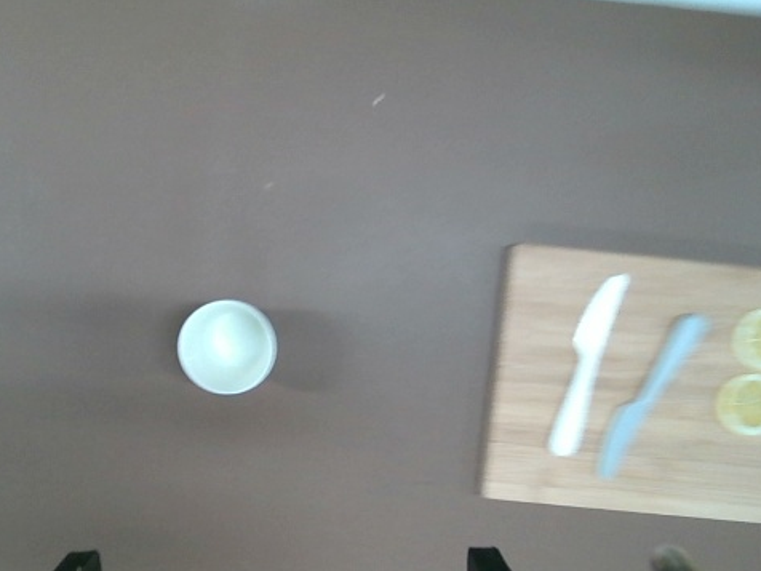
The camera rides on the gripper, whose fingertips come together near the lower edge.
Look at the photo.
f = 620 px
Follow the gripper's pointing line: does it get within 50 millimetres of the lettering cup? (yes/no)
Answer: No.
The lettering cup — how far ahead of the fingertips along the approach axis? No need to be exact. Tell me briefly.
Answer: 415 millimetres along the approach axis.
